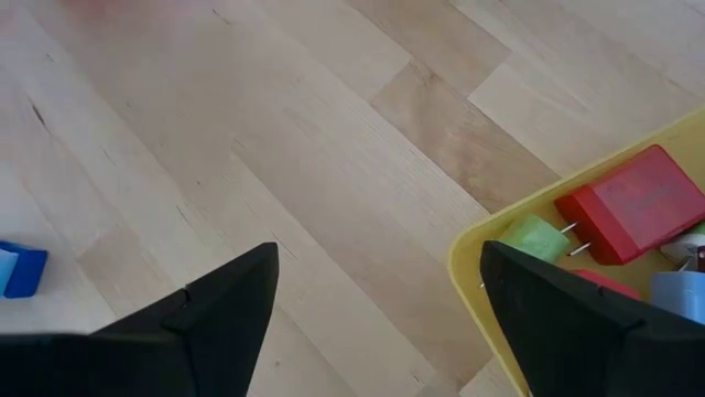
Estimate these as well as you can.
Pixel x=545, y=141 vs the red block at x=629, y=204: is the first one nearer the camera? Nope.
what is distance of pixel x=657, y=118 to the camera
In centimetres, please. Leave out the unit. 22.2
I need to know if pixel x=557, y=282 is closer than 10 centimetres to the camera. Yep.
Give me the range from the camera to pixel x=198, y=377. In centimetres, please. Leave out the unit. 6.3
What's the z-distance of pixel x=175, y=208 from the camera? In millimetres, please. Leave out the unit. 260
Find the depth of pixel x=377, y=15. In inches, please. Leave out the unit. 10.4
